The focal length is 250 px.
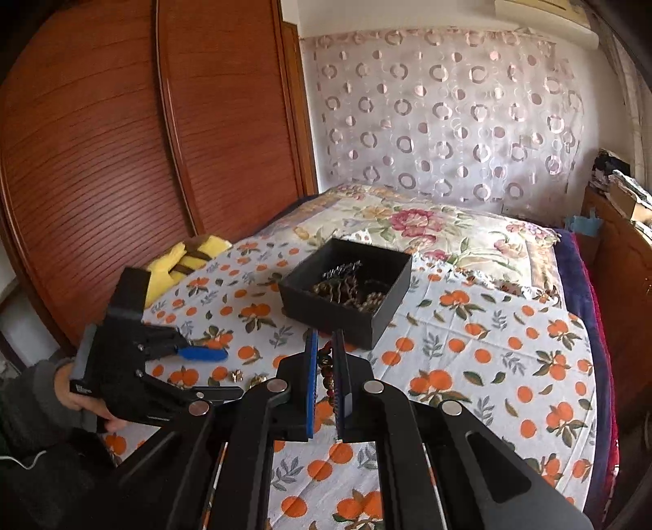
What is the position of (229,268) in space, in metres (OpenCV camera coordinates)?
(-0.182, -0.012, 0.454)

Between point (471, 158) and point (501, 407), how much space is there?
1.992 meters

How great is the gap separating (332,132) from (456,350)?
230.5 cm

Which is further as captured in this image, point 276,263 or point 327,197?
point 327,197

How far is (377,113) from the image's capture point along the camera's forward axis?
1.762 meters

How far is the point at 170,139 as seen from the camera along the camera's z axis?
2.293 feet

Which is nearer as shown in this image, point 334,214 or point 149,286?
point 149,286

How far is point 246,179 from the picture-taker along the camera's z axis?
1089 millimetres

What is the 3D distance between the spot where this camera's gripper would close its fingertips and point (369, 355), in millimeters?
154

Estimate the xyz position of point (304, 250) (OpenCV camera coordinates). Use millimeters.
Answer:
(-39, -47, 476)

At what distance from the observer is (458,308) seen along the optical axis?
0.990ft

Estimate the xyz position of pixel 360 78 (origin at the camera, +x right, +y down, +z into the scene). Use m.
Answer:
(0.297, -1.657, 1.628)

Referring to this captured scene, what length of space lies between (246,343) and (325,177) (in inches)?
92.11

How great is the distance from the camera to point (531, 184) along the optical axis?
1.363m

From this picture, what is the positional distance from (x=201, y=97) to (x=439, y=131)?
168.9 centimetres

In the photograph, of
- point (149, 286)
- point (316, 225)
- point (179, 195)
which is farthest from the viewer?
point (316, 225)

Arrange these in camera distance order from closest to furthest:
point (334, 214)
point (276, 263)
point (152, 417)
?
point (152, 417), point (276, 263), point (334, 214)

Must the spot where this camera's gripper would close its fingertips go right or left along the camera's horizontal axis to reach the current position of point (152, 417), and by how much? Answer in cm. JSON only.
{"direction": "left", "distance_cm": 14.1}

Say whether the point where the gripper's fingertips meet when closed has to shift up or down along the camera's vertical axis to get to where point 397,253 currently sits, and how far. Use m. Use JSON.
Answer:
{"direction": "up", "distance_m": 0.064}

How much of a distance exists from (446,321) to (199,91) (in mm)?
1119

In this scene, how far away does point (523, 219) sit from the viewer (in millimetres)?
1535

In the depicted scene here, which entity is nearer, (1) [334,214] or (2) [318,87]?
(1) [334,214]

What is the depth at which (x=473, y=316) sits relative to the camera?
285 millimetres

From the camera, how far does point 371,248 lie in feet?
1.130

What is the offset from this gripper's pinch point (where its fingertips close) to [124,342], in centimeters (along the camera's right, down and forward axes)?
(-14.4, 1.1, 0.3)

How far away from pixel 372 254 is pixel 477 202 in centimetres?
191.6

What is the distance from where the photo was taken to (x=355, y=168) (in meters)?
2.169
